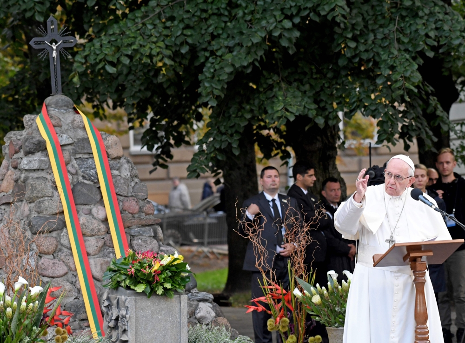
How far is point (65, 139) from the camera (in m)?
13.711
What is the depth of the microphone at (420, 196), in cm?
897.7
